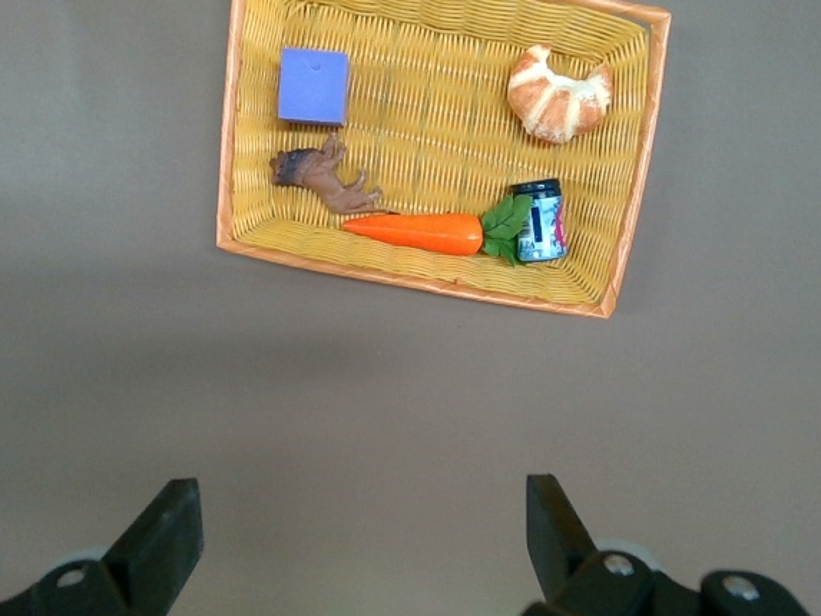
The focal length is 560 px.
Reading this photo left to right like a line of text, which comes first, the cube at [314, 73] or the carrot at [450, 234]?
the cube
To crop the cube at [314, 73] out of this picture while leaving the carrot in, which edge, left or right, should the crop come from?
left
